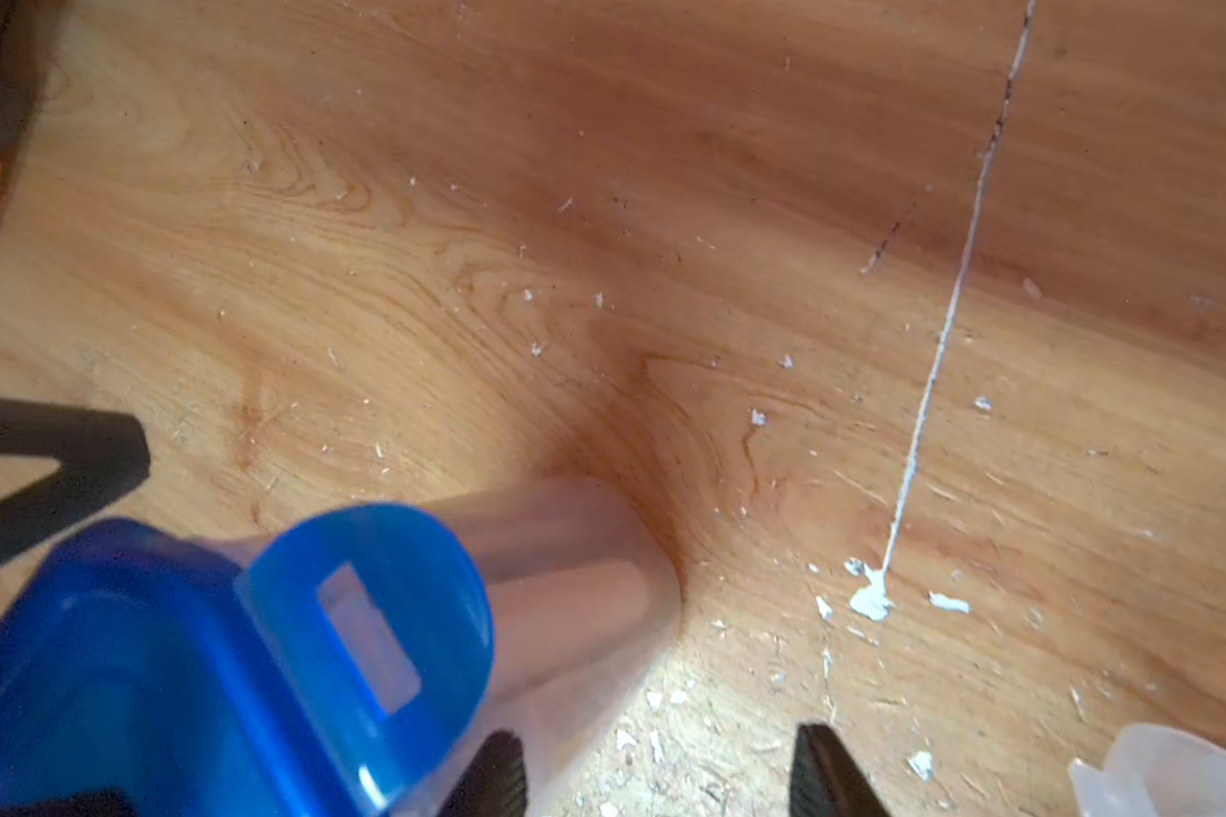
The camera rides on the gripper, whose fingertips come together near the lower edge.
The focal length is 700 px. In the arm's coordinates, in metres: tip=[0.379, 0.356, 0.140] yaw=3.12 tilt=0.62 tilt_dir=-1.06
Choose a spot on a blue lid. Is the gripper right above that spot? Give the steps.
Blue lid: pixel (256, 797)
Where the gripper would land: (806, 576)
Gap right in the picture ≈ -0.057 m
Gap up in the picture ≈ -0.006 m
Picture right, in the arm's axes = (cos(yaw), sin(yaw)) = (cos(3.12), sin(3.12)) = (-1.000, 0.022)
Picture up, in the arm's axes = (-sin(yaw), cos(yaw)) = (-0.022, -1.000)
Move = gap right × picture right + gap up × picture up = -0.057 × (-1.000, 0.022) + (-0.006) × (-0.022, -1.000) = (0.057, 0.005) m
Target = tip + move = (0.379, 0.356) + (0.057, 0.005) = (0.436, 0.361) m
Length of the move = √(0.057² + 0.005²) = 0.057 m
Lined up (within 0.02 m)? 0.057 ≥ 0.02, so no
